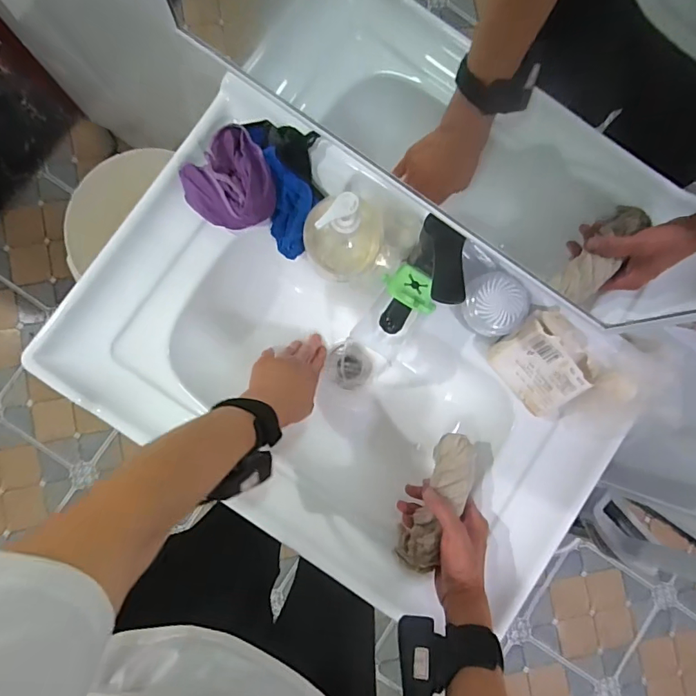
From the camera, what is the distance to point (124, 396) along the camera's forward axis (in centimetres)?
53.1

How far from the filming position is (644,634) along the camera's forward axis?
1315 mm

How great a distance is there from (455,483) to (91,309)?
0.44 meters

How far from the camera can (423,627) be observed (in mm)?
443

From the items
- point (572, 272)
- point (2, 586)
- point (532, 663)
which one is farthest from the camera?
point (532, 663)

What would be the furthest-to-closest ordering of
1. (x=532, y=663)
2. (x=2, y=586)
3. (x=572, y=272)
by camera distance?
(x=532, y=663) → (x=572, y=272) → (x=2, y=586)

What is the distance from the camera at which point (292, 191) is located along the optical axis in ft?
1.73

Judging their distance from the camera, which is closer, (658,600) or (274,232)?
(274,232)

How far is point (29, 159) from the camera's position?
51.04 inches

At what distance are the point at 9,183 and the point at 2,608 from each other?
1.44 m

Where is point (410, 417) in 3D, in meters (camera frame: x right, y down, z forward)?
(0.083, 0.093, 0.633)

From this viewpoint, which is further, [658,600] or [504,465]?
[658,600]

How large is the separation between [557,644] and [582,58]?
1391 mm

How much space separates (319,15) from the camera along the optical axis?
551mm

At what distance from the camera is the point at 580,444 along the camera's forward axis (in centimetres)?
54.4

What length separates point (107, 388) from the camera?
0.53 metres

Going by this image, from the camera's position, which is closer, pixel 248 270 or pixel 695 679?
pixel 248 270

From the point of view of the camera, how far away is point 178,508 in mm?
320

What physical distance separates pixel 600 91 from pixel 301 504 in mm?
724

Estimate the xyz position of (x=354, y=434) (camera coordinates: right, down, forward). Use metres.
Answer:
(0.008, 0.114, 0.626)

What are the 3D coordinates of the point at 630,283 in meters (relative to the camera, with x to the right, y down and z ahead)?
(0.328, -0.075, 0.550)

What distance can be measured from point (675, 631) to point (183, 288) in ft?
5.23

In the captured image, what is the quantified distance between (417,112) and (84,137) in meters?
1.12
